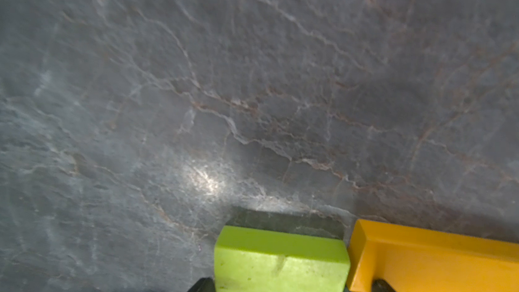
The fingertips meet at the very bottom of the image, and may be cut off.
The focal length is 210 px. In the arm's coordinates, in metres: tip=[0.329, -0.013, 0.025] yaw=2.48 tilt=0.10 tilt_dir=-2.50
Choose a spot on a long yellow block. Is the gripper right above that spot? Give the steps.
Long yellow block: at (447, 270)
Spot straight below the gripper: (290, 289)
Gap right in the picture ~ 0.070 m
Gap up in the picture ~ 0.010 m
Picture right, in the arm's axes = (cos(yaw), sin(yaw)) = (cos(2.48), sin(2.48)) = (-0.789, 0.614)
Picture up, in the arm's axes = (-sin(yaw), cos(yaw)) = (-0.614, -0.789)
Move = gap right * picture right + gap up * picture up = 0.070 * (-0.789, 0.614) + 0.010 * (-0.614, -0.789) = (-0.061, 0.035) m
New position = tip + move = (0.329, -0.013) + (-0.061, 0.035) = (0.268, 0.022) m
Distance to move = sqrt((-0.061)**2 + 0.035**2) = 0.070 m
Lined up (within 0.02 m)? 0.070 >= 0.02, so no
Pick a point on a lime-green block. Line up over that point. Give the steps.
Lime-green block: at (280, 270)
Spot straight below the gripper: (290, 289)
Gap right in the picture ~ -0.004 m
Gap up in the picture ~ 0.011 m
Picture right, in the arm's axes = (cos(yaw), sin(yaw)) = (cos(2.48), sin(2.48)) = (-0.789, 0.614)
Picture up, in the arm's axes = (-sin(yaw), cos(yaw)) = (-0.614, -0.789)
Move = gap right * picture right + gap up * picture up = -0.004 * (-0.789, 0.614) + 0.011 * (-0.614, -0.789) = (-0.004, -0.011) m
New position = tip + move = (0.329, -0.013) + (-0.004, -0.011) = (0.325, -0.024) m
Distance to move = sqrt((-0.004)**2 + (-0.011)**2) = 0.012 m
Lined up before the move (within 0.02 m)? 0.012 < 0.02, so yes
